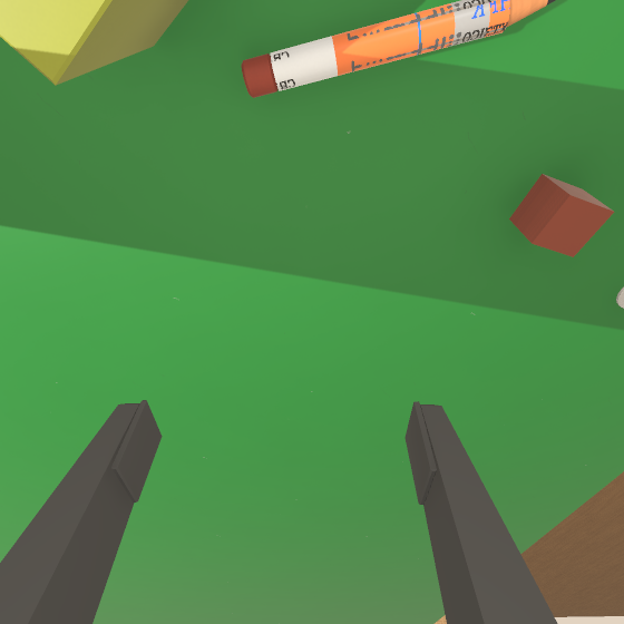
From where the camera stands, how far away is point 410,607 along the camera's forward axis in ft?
2.377

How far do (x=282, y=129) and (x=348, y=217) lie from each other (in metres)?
0.054

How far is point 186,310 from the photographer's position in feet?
0.779

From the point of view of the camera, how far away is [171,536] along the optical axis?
46.8 cm

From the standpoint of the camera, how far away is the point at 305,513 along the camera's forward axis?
43.6 cm

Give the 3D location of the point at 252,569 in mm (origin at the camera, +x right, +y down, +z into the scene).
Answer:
(-87, 377, 557)

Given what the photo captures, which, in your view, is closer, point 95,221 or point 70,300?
point 95,221

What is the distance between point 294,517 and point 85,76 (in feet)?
1.466

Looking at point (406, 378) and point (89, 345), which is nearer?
point (89, 345)

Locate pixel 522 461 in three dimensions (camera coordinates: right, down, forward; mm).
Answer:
(206, 147, 373)

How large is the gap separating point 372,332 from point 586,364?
6.57 inches

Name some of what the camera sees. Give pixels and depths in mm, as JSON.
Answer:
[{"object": "marker", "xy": [383, 42], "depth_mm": 141}, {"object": "cube", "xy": [559, 215], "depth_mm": 175}]

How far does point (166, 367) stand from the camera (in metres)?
0.271

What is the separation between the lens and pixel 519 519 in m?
0.466

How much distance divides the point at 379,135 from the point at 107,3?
0.396 feet

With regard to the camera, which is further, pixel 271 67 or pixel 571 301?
pixel 571 301

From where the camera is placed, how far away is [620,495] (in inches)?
79.90

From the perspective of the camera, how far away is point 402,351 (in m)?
0.267
